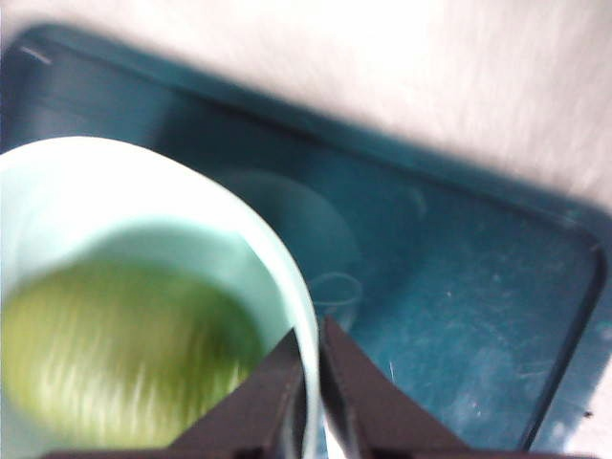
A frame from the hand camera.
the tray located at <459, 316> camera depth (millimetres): 162
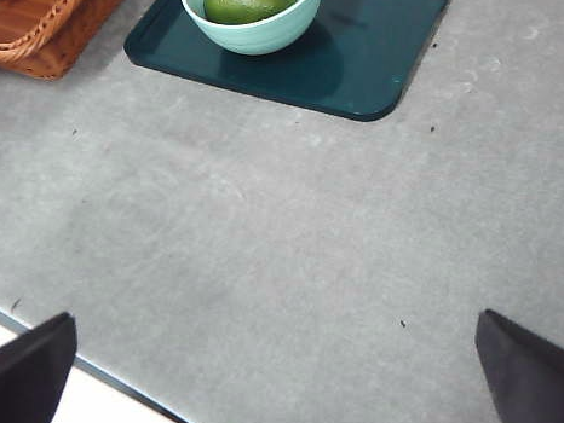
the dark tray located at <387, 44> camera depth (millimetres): 447
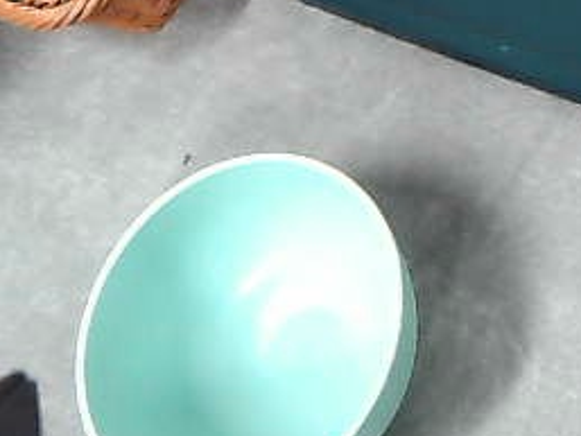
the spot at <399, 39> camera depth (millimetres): 415
